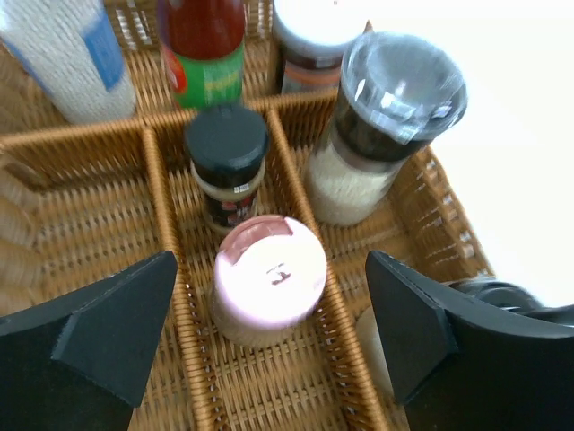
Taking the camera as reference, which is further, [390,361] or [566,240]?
[566,240]

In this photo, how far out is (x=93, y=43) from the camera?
0.204 m

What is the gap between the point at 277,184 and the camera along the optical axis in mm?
263

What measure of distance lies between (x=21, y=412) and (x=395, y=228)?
0.257m

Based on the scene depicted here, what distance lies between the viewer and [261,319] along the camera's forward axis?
139mm

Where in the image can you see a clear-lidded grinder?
(395, 118)

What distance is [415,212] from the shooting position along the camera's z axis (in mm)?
259

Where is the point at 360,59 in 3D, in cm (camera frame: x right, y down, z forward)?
(3.7, -7.5, 16.1)

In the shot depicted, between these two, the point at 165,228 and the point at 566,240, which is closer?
the point at 165,228

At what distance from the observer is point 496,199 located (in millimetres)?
314

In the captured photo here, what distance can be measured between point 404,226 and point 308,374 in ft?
0.438

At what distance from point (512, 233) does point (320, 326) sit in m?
0.199

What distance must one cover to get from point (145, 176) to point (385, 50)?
190 millimetres

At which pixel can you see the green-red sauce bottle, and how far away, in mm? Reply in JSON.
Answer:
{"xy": [204, 54], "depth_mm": 204}

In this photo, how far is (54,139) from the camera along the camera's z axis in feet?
0.688

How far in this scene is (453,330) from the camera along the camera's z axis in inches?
2.97

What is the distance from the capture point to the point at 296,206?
0.227 m

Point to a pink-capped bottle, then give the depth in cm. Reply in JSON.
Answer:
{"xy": [270, 281], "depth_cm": 14.4}

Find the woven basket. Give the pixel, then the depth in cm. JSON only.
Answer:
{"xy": [91, 225], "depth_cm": 24.8}

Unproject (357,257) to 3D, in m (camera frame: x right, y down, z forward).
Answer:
(0.059, 0.028, 0.268)

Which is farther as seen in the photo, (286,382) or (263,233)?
(286,382)

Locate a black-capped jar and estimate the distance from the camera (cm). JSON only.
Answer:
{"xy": [226, 162], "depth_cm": 16.4}
